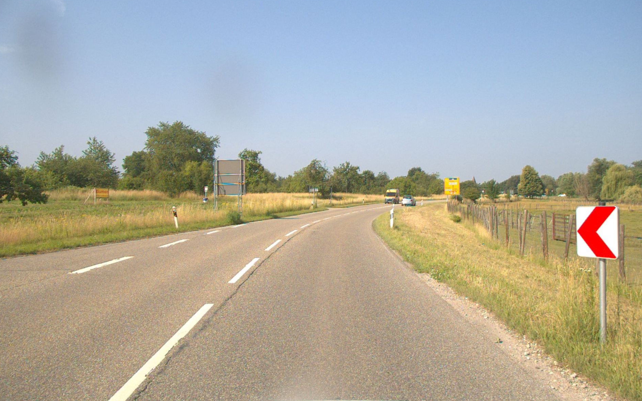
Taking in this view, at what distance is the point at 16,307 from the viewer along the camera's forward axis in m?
7.64

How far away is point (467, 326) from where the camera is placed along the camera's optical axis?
22.0 ft

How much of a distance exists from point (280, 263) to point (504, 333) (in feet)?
23.2

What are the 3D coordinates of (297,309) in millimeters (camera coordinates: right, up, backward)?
(-316, -1428, -7548)

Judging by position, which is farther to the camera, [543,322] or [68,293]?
[68,293]

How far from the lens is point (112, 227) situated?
2330 cm

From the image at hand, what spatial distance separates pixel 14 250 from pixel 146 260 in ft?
15.9

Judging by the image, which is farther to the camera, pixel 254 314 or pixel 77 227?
pixel 77 227

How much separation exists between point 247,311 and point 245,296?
1.06 m

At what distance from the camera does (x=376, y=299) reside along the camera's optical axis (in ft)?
27.4

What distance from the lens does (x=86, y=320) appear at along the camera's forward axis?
672 centimetres

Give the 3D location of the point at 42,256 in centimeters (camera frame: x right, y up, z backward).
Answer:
(-758, -146, -1504)

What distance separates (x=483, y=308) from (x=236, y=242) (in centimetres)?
1173

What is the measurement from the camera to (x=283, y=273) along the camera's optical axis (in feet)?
36.4

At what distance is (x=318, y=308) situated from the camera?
25.1 feet

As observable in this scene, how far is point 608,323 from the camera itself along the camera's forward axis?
6.44 meters

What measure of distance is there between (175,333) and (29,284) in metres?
4.67

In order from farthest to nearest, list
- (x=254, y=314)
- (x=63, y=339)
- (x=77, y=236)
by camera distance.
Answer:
(x=77, y=236), (x=254, y=314), (x=63, y=339)

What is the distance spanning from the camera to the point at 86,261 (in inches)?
512

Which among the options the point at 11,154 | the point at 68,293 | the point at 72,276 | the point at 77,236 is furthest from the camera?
the point at 11,154

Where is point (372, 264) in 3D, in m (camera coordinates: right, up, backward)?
(1.19, -1.42, -12.69)

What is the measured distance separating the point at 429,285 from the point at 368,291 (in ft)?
4.38
